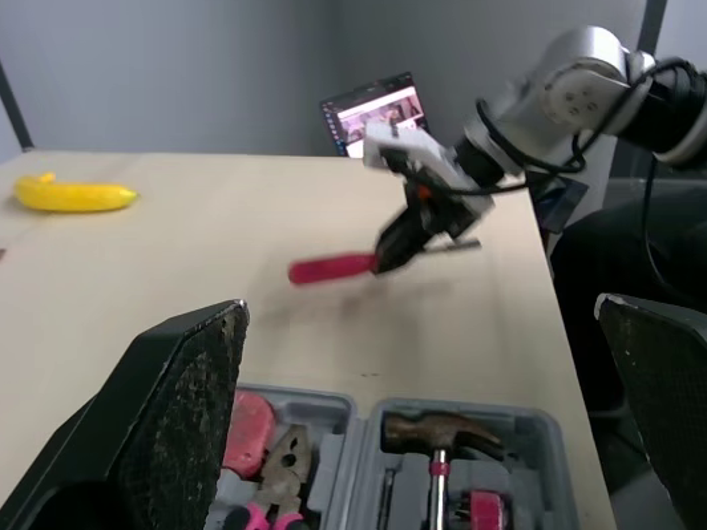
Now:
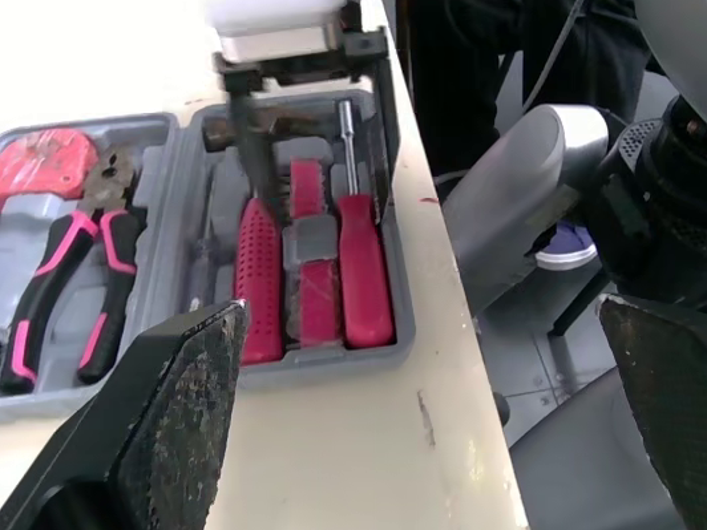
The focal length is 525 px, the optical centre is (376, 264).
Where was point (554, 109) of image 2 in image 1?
out of view
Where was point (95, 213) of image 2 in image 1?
[270, 509]
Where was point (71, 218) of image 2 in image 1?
[247, 514]
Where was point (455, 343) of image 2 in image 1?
out of view
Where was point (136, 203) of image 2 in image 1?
[310, 506]
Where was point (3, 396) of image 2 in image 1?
out of view
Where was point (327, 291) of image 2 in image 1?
out of view
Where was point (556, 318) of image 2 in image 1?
out of view
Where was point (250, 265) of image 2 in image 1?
out of view
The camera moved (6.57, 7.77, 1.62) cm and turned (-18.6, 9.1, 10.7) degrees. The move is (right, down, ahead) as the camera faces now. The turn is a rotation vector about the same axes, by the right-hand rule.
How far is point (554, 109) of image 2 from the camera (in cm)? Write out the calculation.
Match in image 1: out of view, so can't triangulate
Estimated depth ~ 38.4 cm
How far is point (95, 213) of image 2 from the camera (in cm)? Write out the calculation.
Match in image 1: (270, 509)
Lens distortion: small
Corrected for the turn = (270, 509) rotated by (18.6, -9.1, -10.7) degrees = (224, 350)
Disparity in y = 350 - 213 = 137 px
Pixels from centre = 350 - 264 = 86 px
Depth = (focal length * move down - pixels from centre * move ahead) / disparity = (525 * 7.77 - 86 * 1.62) / 137 = (4079.25 - 139.32) / 137 = 3939.93 / 137 = 28.8 cm
